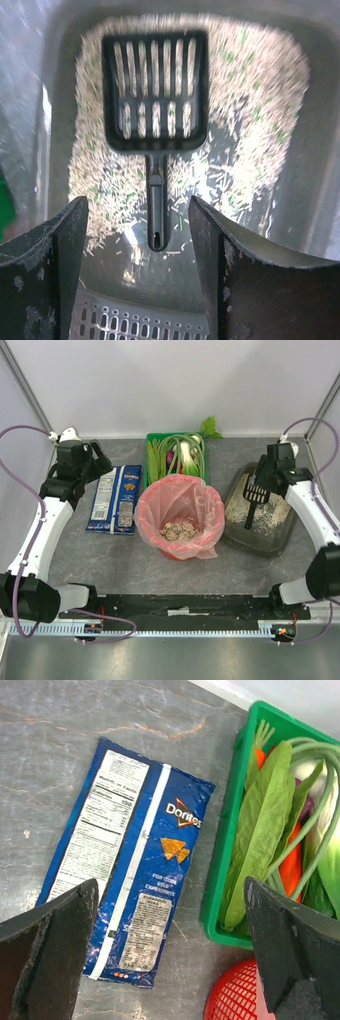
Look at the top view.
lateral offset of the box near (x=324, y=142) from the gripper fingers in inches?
6.8 inches to the right
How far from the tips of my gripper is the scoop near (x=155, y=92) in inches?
6.6 inches
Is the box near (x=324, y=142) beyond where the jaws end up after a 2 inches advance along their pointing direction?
yes
